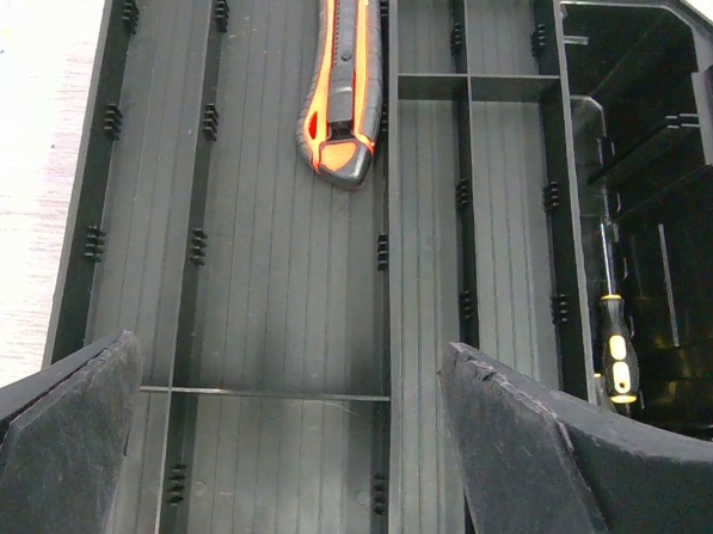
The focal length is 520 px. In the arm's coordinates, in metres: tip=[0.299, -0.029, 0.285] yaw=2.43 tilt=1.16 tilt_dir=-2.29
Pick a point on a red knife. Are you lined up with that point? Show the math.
Red knife: pixel (342, 96)
Spot straight below the gripper: (289, 385)
Error right in the picture ~ 0.026 m
Error up in the picture ~ 0.137 m
Picture right, in the arm's axes = (cos(yaw), sin(yaw)) = (cos(2.43), sin(2.43)) = (-0.757, 0.653)
Picture up, in the arm's axes = (-sin(yaw), cos(yaw)) = (-0.653, -0.757)
Move = error right * picture right + error up * picture up = 0.026 * (-0.757, 0.653) + 0.137 * (-0.653, -0.757) = (-0.109, -0.087) m
New position = tip + move = (0.299, -0.029) + (-0.109, -0.087) = (0.190, -0.116) m
Length of the move = sqrt((-0.109)**2 + (-0.087)**2) = 0.139 m
Lined up (within 0.02 m)? 0.139 >= 0.02, so no
